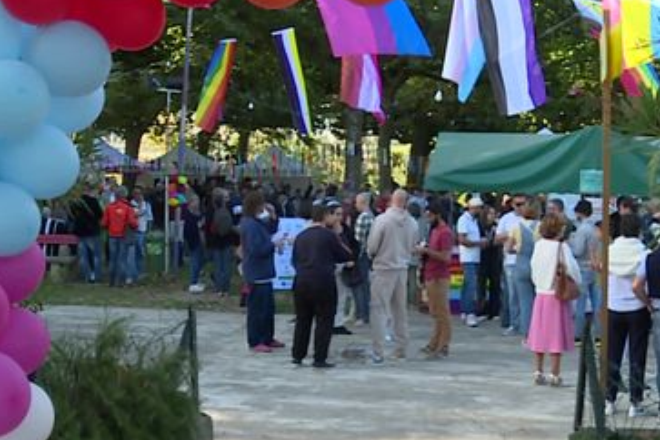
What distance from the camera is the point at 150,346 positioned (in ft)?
20.4

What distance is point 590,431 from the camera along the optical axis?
6287 millimetres

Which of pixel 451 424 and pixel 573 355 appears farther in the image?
pixel 573 355

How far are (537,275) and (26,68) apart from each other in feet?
22.5

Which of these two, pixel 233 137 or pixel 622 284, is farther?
pixel 233 137

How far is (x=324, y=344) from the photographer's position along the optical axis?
454 inches

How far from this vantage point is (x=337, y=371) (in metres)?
11.4

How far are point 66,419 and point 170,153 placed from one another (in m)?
24.9

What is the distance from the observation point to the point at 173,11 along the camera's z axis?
81.2 feet

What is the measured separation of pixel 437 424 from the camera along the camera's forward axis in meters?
8.99

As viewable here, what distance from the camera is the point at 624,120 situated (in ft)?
14.5

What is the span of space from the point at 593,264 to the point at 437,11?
1513 cm

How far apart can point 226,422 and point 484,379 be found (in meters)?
3.14

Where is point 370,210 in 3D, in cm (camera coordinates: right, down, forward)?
(56, -14, 1546)

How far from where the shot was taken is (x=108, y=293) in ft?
57.8

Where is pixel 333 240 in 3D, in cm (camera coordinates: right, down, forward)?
(4, 21, 1123)

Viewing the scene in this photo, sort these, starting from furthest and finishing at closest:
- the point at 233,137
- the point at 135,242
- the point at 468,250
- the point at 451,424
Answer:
the point at 233,137 > the point at 135,242 > the point at 468,250 > the point at 451,424

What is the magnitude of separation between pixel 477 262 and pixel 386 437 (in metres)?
6.99

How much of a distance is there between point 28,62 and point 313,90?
87.6 feet

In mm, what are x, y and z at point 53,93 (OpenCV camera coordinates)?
(-1091, -500, 4447)

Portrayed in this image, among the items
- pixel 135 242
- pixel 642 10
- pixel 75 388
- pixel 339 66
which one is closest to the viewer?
pixel 75 388

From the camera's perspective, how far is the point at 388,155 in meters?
35.4
